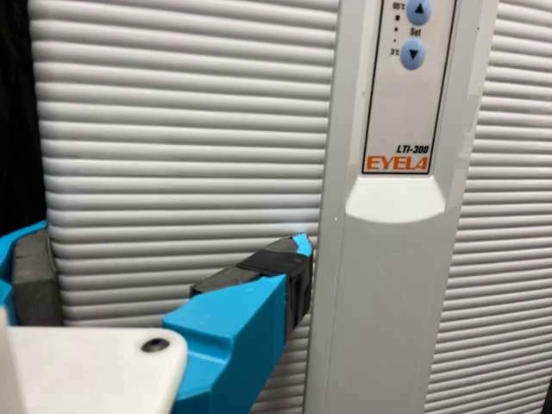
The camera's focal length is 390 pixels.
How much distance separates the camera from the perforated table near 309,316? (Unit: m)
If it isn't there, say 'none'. none
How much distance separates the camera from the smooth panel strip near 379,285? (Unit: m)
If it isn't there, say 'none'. About 0.212 m.
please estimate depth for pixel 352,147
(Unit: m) About 0.191 m.
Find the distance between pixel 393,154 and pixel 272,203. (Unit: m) About 0.068 m.
